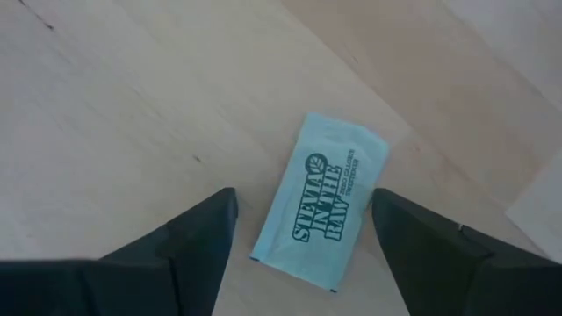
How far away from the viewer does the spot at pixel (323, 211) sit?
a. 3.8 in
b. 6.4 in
a
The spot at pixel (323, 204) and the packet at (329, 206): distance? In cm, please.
0.2 cm
